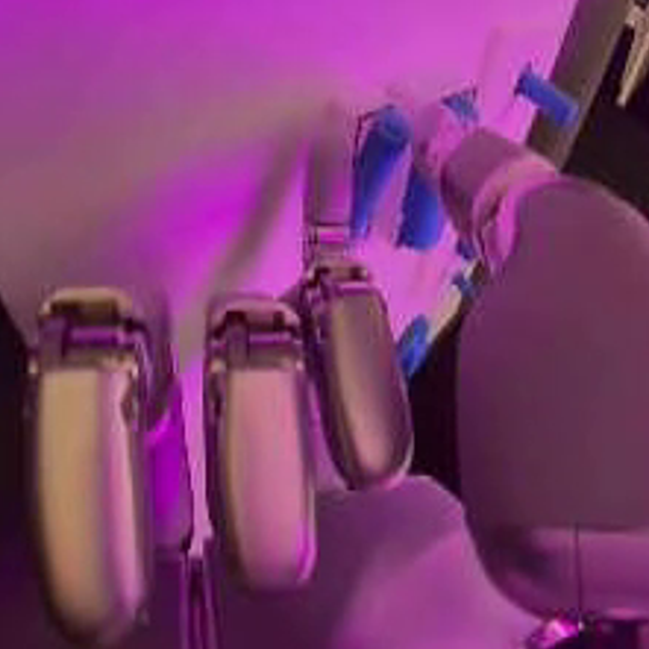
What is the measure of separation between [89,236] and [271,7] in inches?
2.72

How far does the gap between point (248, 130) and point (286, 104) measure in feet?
0.05

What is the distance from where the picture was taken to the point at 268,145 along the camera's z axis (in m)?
0.12

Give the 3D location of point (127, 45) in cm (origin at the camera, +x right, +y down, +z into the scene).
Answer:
(-4.7, -4.8, 7.6)

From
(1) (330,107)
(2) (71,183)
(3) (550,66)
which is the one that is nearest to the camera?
(2) (71,183)

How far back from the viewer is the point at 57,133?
2.99 inches

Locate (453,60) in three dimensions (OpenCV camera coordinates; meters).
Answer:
(0.060, -0.103, 0.166)

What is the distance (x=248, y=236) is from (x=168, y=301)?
0.113 ft

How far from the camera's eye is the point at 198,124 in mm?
101

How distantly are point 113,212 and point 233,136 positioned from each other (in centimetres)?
3.9

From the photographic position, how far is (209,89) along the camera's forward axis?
0.10 metres

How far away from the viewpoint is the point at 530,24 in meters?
0.20

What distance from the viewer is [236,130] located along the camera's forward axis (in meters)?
0.11

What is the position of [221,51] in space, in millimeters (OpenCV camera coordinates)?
(-29, -56, 93)

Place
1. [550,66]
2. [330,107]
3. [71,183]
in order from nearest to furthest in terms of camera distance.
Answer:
[71,183] → [330,107] → [550,66]

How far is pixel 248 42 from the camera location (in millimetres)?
96

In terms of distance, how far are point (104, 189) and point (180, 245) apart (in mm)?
32

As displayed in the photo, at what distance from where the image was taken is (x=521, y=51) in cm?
21.2

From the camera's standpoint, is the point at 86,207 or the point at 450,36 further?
the point at 450,36

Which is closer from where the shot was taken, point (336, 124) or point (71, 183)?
point (71, 183)

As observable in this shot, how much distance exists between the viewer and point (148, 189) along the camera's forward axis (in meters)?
0.10

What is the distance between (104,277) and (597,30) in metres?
0.51
